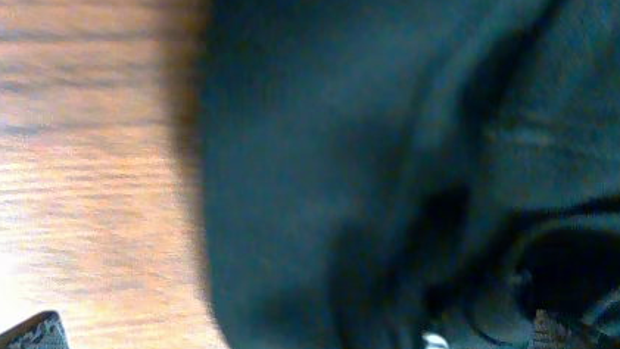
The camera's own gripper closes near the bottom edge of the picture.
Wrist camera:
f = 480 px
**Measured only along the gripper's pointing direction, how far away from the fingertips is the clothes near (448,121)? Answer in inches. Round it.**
I'd say 2 inches.

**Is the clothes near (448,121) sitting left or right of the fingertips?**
Hmm, right.

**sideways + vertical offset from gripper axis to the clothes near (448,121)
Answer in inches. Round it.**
Shift 2 inches to the right and 1 inch up.

